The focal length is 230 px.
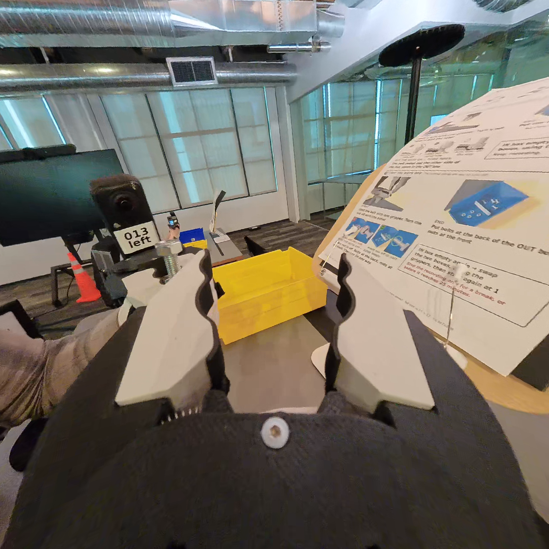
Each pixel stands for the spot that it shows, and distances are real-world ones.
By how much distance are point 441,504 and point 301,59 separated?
535.6 cm

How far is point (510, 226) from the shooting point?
0.222 metres

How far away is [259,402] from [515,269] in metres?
0.363

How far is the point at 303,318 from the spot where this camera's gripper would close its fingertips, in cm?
42.8

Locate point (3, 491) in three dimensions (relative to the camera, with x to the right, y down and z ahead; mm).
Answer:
(-362, 290, 308)

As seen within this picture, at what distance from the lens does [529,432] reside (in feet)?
0.959

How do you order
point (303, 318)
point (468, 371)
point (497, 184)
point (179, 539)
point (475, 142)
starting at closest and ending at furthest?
point (179, 539), point (468, 371), point (497, 184), point (475, 142), point (303, 318)

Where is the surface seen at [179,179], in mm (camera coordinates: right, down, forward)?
(-1968, -1980, 4796)

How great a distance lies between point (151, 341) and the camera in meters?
0.075

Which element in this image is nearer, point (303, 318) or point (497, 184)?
point (497, 184)

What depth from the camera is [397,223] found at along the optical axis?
322 millimetres

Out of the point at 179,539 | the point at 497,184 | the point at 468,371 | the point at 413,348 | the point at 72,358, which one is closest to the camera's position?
the point at 179,539

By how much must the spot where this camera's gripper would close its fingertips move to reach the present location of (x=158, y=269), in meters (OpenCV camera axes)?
(-0.120, 0.009, 0.085)

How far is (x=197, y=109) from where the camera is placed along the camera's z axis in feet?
14.593

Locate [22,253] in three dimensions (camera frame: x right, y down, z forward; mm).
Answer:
(-4551, -379, 4159)

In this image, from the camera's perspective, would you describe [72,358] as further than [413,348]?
Yes

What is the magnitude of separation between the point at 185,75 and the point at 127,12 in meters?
1.424

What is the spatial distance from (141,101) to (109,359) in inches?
219.98

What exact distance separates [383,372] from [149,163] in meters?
5.525

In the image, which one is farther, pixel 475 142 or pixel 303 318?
pixel 303 318

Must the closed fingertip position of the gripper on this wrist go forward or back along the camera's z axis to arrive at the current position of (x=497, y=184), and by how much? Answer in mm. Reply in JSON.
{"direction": "forward", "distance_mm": 94}

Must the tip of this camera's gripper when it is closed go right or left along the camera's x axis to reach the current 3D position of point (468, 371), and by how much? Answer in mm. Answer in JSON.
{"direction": "right", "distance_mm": 170}

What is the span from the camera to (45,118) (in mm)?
3716

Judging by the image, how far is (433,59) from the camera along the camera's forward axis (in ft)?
10.487

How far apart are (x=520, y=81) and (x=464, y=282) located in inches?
175.61

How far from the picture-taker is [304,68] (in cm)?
390.4

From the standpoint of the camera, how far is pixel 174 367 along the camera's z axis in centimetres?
6.7
